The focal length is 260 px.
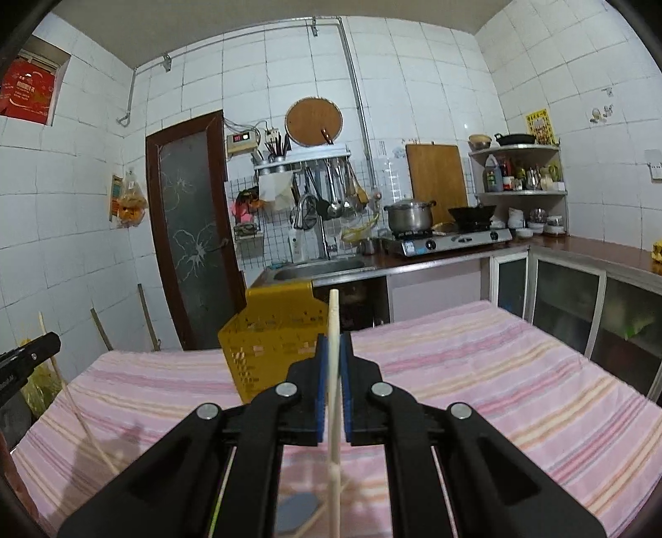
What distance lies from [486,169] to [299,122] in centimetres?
135.0

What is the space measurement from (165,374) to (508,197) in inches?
85.97

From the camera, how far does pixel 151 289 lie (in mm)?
1598

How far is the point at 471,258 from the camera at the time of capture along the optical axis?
3.639ft

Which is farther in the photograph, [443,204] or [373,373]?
[443,204]

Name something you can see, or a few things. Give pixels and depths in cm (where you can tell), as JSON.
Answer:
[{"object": "striped cloth", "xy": [498, 395], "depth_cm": 25.5}, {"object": "basket", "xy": [264, 345], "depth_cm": 31.1}, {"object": "paler chopstick", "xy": [334, 395]}]

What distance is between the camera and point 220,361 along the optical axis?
1.534ft

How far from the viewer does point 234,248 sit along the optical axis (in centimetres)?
159.4

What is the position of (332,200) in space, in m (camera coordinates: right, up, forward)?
(0.009, 0.408, 1.494)

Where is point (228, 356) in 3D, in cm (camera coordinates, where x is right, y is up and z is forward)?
(-14.1, -12.0, 31.9)

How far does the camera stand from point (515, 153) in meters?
1.35

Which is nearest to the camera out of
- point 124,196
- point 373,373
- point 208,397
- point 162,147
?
point 373,373

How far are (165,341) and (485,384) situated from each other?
2117 mm

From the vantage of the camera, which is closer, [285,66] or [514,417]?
[514,417]

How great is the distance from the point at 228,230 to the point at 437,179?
4.753 feet

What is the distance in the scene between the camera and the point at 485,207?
4.064 feet

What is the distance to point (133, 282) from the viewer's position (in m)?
1.50

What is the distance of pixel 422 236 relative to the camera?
1.23m
